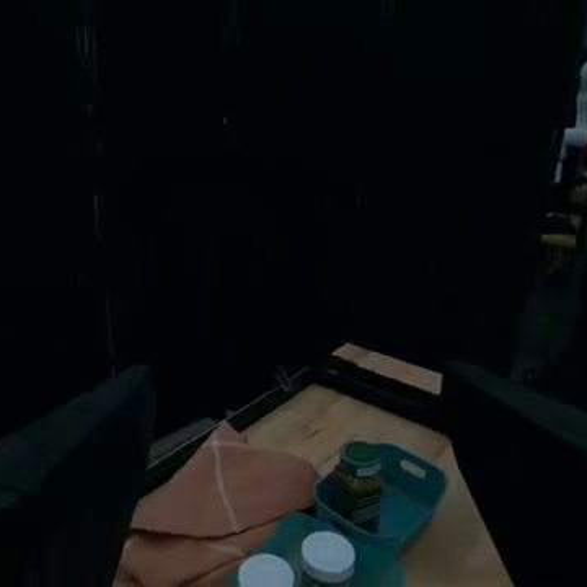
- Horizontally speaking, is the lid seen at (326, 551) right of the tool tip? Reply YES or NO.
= YES.
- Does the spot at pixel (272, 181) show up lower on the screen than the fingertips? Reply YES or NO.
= NO.
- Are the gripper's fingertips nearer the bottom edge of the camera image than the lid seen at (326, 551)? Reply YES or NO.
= NO.
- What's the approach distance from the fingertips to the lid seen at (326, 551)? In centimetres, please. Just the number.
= 24.8
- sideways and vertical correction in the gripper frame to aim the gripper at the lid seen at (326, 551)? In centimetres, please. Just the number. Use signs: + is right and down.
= [5.2, 29.8]
